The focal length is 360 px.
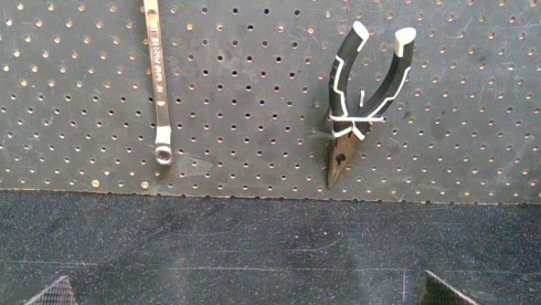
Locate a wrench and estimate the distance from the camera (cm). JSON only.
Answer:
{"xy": [155, 63], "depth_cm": 29.8}

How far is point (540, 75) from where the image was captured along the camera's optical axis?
34.2cm

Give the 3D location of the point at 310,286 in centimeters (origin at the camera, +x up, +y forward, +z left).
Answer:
(-10.6, 28.3, -3.1)

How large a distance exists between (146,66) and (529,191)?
0.404 metres

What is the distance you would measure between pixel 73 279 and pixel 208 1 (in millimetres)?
250

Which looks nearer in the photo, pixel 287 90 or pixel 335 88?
pixel 335 88

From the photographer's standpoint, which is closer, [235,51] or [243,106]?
[235,51]

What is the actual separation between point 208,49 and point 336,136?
0.447 feet

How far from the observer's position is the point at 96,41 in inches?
11.82

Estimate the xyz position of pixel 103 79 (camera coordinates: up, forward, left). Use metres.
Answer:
(0.067, 0.314, 0.152)

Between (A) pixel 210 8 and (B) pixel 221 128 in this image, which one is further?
(B) pixel 221 128

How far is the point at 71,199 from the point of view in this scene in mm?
351

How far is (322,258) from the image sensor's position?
0.312 meters

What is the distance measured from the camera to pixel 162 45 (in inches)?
12.08

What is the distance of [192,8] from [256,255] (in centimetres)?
21.6

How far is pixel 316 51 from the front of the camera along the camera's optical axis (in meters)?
0.319

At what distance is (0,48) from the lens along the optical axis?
29.5 centimetres

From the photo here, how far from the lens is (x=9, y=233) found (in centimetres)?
30.1
